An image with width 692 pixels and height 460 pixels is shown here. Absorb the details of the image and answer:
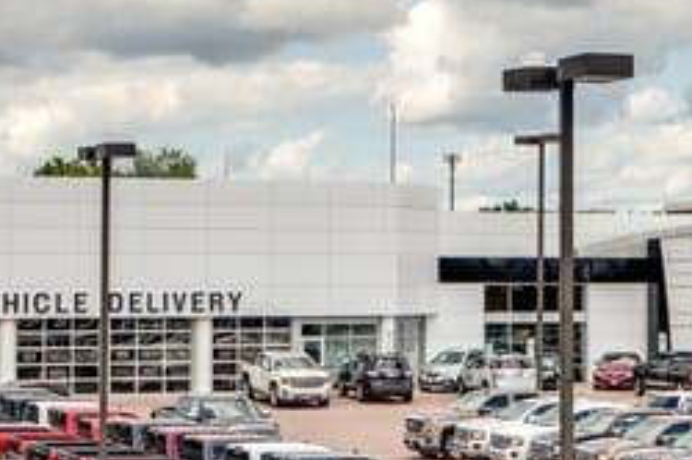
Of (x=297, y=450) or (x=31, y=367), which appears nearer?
(x=297, y=450)

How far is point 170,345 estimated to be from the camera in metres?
69.3

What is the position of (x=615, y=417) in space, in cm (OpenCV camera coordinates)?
(602, 417, 4469)

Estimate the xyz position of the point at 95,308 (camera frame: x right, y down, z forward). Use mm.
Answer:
(-8472, 2672, 68320)

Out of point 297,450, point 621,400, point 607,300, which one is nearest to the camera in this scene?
point 297,450

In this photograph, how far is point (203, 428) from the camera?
41.7m

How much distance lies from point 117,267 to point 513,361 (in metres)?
13.7

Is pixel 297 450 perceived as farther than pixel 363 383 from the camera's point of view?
No

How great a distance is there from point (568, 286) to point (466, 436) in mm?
25692

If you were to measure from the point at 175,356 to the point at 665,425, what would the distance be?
30741 mm

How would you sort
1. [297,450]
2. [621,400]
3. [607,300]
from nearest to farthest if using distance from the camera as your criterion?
[297,450] → [621,400] → [607,300]

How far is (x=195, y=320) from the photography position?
69417mm

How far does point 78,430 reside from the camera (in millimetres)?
44175

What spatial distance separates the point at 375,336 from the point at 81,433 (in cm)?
2995

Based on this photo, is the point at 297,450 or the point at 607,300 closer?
the point at 297,450

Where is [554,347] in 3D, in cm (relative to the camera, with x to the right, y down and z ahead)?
(786, 443, 7543)

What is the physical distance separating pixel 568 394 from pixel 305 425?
3671cm

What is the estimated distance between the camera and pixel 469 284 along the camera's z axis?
247 feet

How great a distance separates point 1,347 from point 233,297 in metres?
8.22

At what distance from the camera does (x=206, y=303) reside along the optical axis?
69282 mm

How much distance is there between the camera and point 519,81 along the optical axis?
19821mm

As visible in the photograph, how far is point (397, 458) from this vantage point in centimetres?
4661

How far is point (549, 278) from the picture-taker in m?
76.7
